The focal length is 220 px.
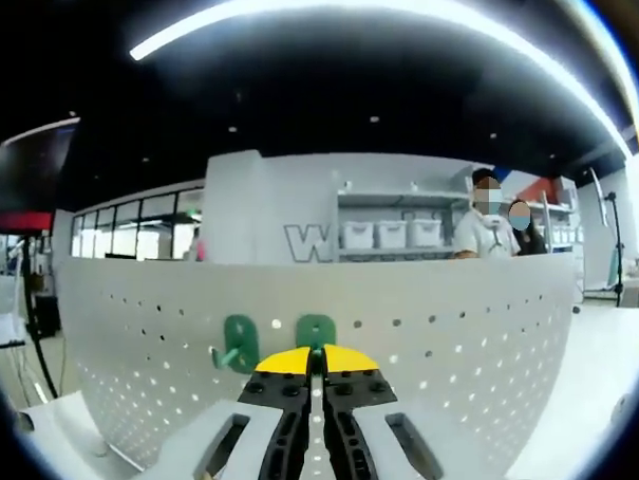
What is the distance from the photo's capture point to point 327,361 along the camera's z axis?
93mm

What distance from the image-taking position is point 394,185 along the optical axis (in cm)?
266.9

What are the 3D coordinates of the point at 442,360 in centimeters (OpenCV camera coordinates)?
(8.7, 8.4, 12.4)

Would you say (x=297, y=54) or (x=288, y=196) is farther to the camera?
(x=288, y=196)

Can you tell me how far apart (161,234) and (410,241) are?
3.904m

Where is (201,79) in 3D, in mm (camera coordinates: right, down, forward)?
(-1128, -1545, 1514)

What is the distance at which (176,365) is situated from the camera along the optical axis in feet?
0.437

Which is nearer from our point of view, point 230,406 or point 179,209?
point 230,406

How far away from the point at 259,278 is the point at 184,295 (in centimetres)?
6.3

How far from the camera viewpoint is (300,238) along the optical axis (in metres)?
2.683

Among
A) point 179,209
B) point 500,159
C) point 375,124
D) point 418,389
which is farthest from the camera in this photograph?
point 179,209

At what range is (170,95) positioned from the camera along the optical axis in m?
1.574

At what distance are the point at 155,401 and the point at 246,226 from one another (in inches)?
99.20

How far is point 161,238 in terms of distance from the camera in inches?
128.57

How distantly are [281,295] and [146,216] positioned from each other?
464.2 cm

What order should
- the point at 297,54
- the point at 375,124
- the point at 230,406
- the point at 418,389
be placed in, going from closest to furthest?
the point at 230,406
the point at 418,389
the point at 297,54
the point at 375,124

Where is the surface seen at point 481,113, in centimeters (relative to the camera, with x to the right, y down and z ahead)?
(193.8, -151.9, 183.6)

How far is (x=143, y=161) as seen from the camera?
2506mm

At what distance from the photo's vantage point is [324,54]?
1439 mm

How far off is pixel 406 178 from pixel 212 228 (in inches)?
99.09

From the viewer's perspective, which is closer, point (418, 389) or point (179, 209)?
point (418, 389)

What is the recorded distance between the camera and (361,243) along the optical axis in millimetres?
2025

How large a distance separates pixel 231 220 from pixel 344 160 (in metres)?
1.610
